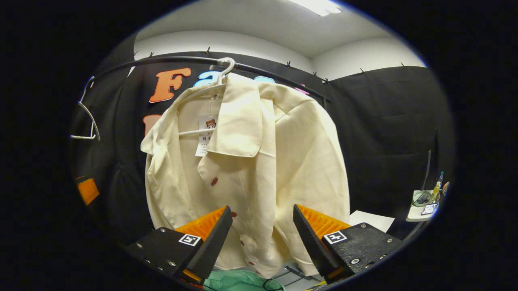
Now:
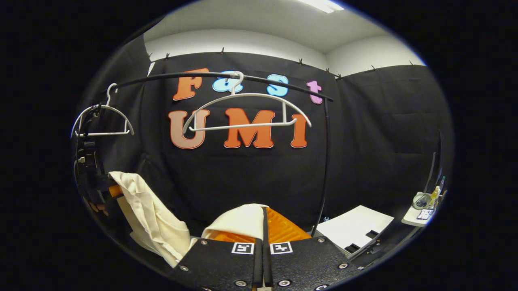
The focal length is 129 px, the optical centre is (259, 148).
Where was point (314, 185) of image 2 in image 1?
hidden
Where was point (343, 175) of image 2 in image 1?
hidden
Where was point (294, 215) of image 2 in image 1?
hidden
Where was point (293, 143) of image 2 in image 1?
hidden
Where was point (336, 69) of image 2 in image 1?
[323, 74]
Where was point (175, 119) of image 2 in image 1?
[149, 124]
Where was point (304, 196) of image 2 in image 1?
hidden
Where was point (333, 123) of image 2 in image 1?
hidden
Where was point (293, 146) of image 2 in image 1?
hidden
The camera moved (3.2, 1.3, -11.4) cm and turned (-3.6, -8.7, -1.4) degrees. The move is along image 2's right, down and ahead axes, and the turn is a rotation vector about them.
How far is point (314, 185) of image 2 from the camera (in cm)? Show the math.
Match in image 1: hidden, so can't triangulate
Estimated depth ~ 108.5 cm
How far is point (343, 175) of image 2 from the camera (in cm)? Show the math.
Match in image 1: hidden, so can't triangulate
Estimated depth ~ 120.8 cm
